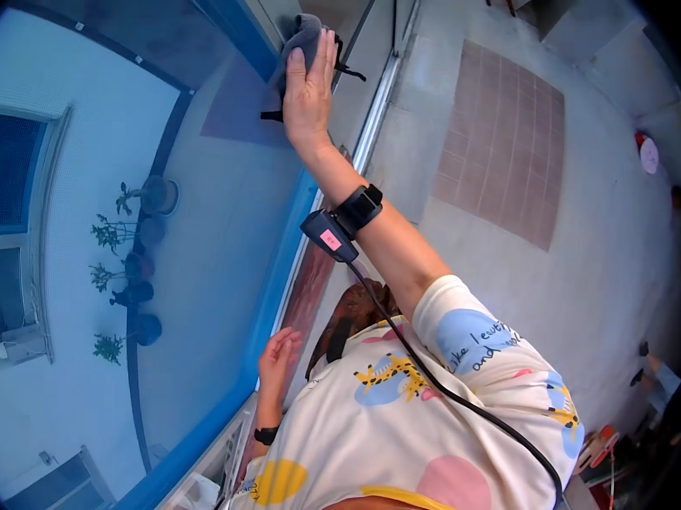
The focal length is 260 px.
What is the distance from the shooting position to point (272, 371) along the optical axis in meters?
0.417

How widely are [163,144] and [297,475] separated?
1.664 m

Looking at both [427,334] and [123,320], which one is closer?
[427,334]

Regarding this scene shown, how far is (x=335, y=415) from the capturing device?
0.248 m

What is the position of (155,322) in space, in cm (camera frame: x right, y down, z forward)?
(-123.1, 45.7, 140.1)

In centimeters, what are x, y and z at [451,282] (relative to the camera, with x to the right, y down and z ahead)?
(12.5, 3.1, 27.5)

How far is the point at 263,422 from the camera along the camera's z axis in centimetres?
37.6

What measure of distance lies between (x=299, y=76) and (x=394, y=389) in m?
0.337

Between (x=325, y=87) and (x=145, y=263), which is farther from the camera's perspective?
(x=145, y=263)

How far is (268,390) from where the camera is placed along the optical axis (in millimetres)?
398

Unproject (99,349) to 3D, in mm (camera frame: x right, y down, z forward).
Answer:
(-1433, 570, 989)

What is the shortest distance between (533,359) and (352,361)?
23.0 centimetres

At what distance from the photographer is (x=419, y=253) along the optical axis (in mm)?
300

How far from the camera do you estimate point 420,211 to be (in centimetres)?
130.6

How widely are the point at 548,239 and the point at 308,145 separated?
5.575 feet

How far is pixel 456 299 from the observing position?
257mm

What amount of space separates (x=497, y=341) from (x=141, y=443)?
295.2 cm

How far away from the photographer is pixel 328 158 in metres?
0.267

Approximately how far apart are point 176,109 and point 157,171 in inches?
16.03

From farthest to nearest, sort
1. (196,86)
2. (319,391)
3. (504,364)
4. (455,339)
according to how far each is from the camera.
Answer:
(196,86)
(319,391)
(455,339)
(504,364)

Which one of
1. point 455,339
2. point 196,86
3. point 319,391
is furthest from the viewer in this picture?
point 196,86

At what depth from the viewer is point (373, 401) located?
0.794 feet
